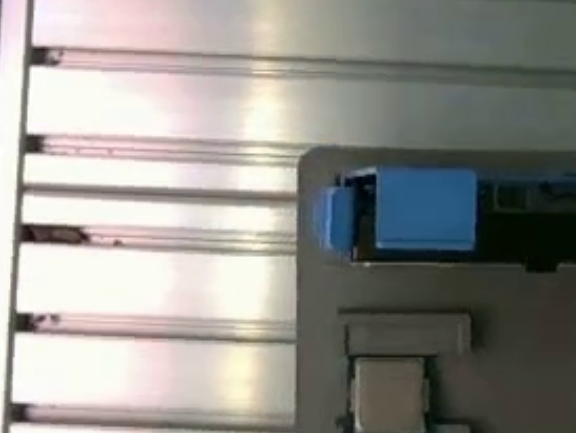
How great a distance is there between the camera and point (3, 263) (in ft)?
1.29

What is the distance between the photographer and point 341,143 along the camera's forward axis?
0.38m

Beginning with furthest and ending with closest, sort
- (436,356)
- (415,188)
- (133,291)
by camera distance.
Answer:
(133,291) → (436,356) → (415,188)

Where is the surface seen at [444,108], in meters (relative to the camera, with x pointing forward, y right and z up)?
(0.371, 0.071, 0.049)

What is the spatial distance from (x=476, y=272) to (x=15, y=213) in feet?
0.68

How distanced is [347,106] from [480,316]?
111mm

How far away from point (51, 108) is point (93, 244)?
0.07m

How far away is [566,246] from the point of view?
0.21 meters

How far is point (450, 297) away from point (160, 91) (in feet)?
0.52

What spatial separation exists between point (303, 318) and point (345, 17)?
136 millimetres

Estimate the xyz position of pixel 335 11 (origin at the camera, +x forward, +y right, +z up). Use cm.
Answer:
(37.6, 2.2, 9.3)

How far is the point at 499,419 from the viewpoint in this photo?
1.186ft

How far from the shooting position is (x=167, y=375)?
1.270 feet

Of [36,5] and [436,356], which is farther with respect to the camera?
[36,5]

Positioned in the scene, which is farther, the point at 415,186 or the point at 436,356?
the point at 436,356

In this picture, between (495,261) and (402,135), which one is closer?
(495,261)

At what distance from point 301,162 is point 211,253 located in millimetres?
58

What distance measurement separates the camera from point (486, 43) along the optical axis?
369mm

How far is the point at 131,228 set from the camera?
1.274 feet

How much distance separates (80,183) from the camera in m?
0.39

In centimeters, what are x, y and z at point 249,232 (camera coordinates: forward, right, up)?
(38.2, -1.6, -0.7)

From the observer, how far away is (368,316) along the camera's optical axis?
0.36 m

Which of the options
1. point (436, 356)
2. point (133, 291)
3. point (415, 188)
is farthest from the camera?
point (133, 291)
